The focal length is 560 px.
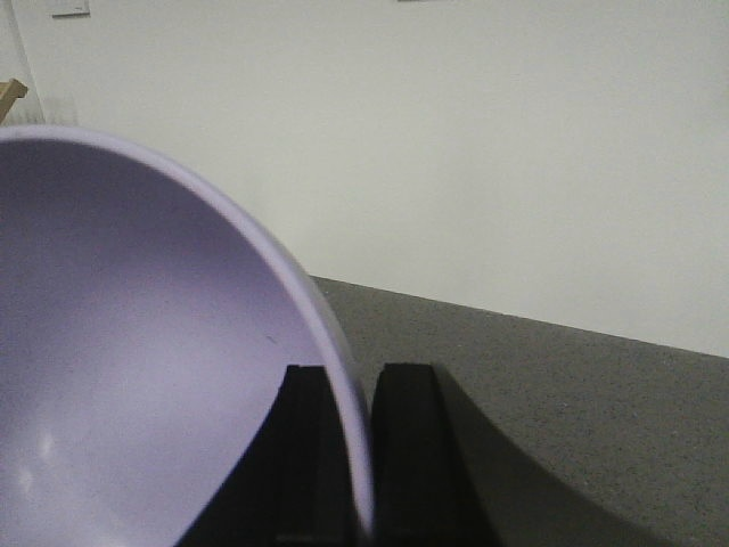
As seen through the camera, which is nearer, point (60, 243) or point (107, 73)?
point (60, 243)

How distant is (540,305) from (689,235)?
176 millimetres

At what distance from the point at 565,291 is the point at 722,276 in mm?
153

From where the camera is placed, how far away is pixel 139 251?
0.463ft

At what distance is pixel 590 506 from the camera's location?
7.0 centimetres

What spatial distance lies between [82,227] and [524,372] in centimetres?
52.7

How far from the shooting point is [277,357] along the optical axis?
13.9 centimetres

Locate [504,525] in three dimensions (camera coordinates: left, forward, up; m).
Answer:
(-0.016, 0.063, -0.030)

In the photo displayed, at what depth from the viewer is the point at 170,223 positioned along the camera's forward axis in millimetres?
132

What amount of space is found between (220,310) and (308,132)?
62.1 cm

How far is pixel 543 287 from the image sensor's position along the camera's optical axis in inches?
26.10

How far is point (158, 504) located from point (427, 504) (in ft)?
0.342

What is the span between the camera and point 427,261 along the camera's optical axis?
72.6 cm

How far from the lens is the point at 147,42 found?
0.808 meters

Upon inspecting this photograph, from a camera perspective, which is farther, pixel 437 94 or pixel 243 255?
pixel 437 94

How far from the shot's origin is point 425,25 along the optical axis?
0.616 meters

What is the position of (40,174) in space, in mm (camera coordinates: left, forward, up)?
(69, 121, 17)

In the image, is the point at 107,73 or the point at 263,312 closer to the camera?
the point at 263,312

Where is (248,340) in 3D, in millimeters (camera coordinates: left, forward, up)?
(29, 142, -22)

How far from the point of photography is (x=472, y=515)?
2.76 inches

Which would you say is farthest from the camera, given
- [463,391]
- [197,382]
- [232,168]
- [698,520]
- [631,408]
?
[232,168]

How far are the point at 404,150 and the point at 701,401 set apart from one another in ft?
1.324

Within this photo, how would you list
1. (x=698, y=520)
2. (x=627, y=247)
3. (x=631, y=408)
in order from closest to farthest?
(x=698, y=520) → (x=631, y=408) → (x=627, y=247)
